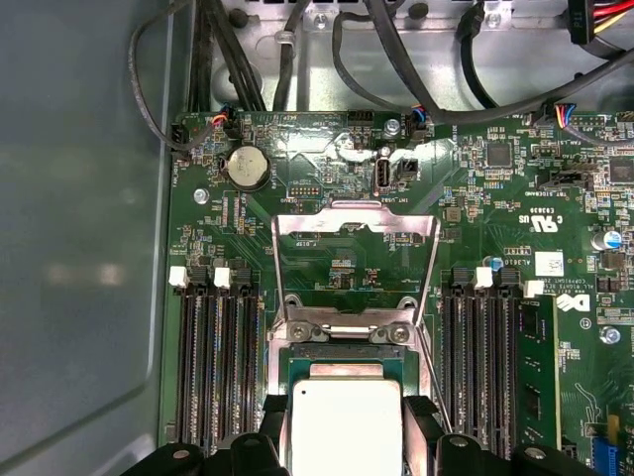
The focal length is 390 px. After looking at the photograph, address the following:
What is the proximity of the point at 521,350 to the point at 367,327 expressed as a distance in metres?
0.071

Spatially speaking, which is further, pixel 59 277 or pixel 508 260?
pixel 508 260

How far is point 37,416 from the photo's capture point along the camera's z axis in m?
0.114

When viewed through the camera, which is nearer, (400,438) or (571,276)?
(400,438)

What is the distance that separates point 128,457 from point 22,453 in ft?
0.216

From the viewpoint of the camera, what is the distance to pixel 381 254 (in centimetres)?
18.9

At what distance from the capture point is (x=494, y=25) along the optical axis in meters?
0.209

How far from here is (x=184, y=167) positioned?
0.651 ft

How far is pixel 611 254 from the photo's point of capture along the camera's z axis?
18.1 centimetres

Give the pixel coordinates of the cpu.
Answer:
(346, 424)

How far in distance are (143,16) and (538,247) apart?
8.28 inches

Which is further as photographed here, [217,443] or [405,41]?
[405,41]

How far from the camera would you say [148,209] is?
18.0cm

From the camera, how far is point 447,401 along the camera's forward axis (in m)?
0.180

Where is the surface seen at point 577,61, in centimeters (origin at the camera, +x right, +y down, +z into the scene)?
(13.9, -9.7, 20.6)

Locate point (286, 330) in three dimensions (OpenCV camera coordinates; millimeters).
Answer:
(-13, 37, 165)

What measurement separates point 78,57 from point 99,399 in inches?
4.79

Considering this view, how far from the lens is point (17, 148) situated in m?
0.106
